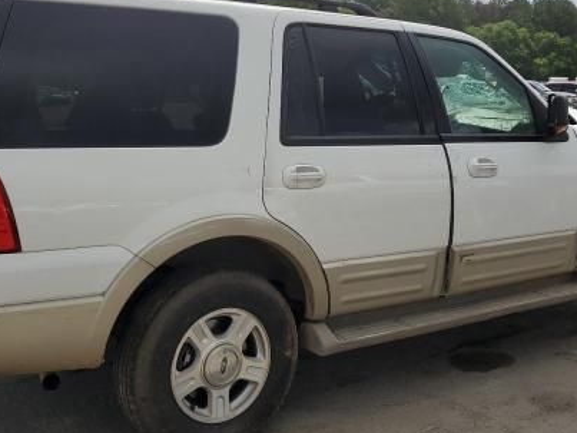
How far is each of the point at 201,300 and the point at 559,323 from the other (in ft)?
9.76

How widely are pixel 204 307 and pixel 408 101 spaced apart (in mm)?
1489

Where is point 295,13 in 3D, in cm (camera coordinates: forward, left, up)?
(334, -3, 94)

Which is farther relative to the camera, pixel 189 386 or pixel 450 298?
pixel 450 298

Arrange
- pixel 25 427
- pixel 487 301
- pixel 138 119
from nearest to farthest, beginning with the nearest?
pixel 138 119
pixel 25 427
pixel 487 301

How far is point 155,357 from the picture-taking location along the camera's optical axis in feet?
9.45

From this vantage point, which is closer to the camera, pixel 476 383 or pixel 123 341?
pixel 123 341

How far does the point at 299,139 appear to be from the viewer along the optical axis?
3.20 metres

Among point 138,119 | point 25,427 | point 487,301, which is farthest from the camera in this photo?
point 487,301

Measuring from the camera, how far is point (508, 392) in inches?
150

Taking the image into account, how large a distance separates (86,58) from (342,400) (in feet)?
6.86

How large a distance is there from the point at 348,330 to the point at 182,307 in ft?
3.06

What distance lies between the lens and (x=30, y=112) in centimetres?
261

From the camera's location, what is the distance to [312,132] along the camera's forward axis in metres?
3.25

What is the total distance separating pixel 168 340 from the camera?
290 centimetres

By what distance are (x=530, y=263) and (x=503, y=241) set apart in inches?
12.3

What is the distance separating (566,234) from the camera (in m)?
4.27

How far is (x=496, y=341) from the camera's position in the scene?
458cm

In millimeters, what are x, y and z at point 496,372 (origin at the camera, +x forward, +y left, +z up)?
(4087, -1143, -854)

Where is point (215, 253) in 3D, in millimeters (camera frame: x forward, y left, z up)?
(3175, 319, -158)

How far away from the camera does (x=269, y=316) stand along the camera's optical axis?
3165 mm

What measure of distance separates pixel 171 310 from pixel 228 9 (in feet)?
4.30
